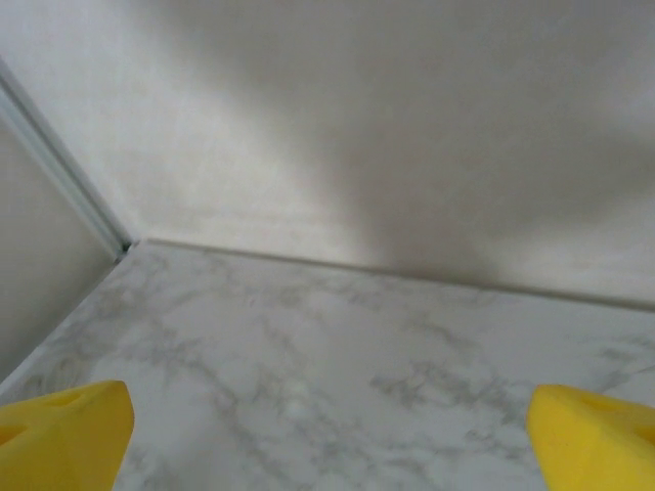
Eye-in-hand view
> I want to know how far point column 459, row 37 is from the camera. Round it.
0.35 meters
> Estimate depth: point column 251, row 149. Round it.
0.53 meters
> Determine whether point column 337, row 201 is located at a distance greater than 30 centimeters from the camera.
yes
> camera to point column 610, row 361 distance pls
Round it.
0.43 meters
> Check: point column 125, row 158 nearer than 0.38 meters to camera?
no
